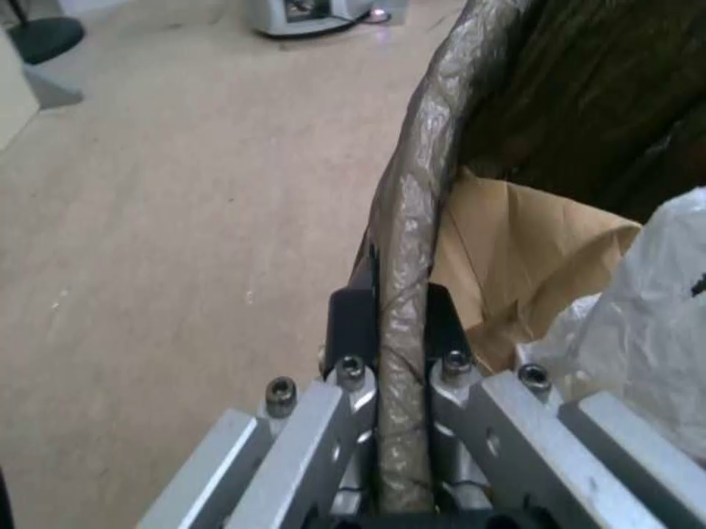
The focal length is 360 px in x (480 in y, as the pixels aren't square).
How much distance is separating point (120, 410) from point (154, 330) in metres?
0.121

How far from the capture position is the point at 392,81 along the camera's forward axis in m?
1.150

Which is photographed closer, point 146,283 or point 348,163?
point 146,283

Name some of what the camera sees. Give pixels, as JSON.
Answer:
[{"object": "brown paper bag", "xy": [515, 250]}]

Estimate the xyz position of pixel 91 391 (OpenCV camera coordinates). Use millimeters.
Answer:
(-444, 165, 609)

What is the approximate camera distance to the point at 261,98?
1.140 metres

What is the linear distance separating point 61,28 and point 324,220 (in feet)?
4.822

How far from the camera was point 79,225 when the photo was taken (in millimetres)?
851

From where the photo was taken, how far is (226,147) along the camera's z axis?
3.268ft

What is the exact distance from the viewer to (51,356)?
0.654m

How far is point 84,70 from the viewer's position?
4.416ft

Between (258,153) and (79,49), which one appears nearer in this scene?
(258,153)

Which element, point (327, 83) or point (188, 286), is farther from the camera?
point (327, 83)

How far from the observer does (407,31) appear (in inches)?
53.23

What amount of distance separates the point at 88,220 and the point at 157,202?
16.2 cm

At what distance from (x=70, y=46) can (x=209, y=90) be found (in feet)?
2.525

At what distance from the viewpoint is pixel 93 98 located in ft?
3.967

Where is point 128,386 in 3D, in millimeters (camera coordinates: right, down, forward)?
(-381, 158, 610)
